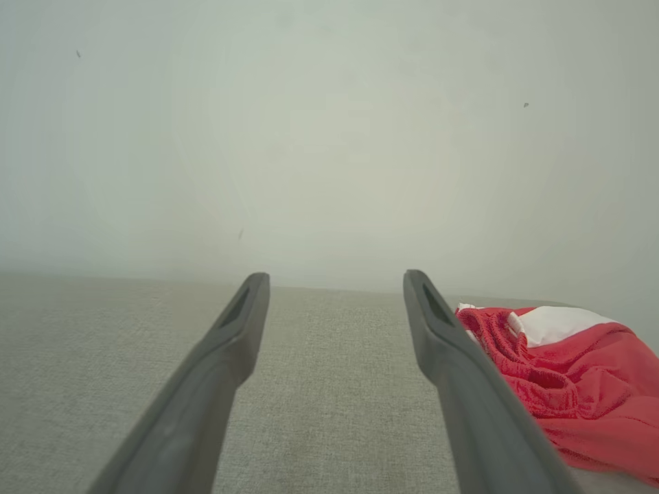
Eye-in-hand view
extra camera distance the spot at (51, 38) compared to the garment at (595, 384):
0.246 meters
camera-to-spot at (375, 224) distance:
0.502 meters
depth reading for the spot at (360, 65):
0.430 meters
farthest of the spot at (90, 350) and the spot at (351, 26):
The spot at (351, 26)
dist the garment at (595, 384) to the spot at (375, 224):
0.341 meters
